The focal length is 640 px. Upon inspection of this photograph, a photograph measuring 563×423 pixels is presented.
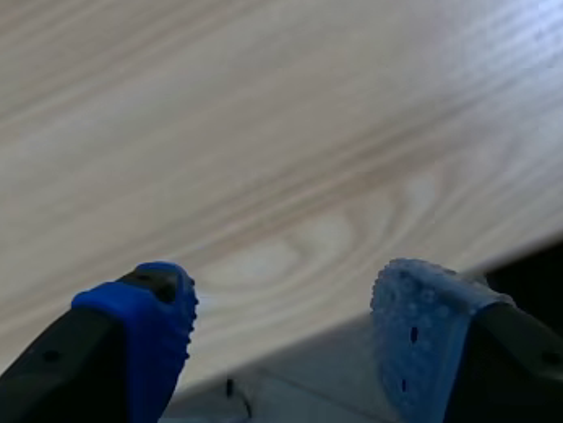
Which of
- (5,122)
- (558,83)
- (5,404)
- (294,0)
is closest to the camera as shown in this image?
(5,404)

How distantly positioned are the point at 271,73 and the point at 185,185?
0.053 m

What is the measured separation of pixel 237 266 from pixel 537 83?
0.116 m

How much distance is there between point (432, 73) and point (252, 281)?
9.4 centimetres

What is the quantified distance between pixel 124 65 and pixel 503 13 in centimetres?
14.4

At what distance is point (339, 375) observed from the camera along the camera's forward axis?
36.65 inches

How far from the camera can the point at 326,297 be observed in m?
0.214

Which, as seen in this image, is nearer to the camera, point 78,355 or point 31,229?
point 78,355

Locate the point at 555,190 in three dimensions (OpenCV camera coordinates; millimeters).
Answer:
(85, -6, 206)

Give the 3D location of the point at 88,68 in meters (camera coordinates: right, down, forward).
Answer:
(-0.081, -0.060, 0.266)

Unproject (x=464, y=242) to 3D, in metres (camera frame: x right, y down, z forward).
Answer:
(0.058, 0.010, 0.208)

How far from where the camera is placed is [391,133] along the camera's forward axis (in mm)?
224

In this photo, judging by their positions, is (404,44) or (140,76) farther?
(140,76)

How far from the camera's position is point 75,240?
0.804 feet

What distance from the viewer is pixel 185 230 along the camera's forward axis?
0.768ft

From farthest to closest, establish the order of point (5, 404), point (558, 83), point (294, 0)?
point (294, 0)
point (558, 83)
point (5, 404)

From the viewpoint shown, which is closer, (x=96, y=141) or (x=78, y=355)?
(x=78, y=355)

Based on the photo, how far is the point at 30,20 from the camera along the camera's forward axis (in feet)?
0.926

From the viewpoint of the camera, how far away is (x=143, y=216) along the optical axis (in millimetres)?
240

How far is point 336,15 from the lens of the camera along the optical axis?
0.243m

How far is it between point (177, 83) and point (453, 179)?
0.365 feet

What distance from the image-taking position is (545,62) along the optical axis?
0.714 ft
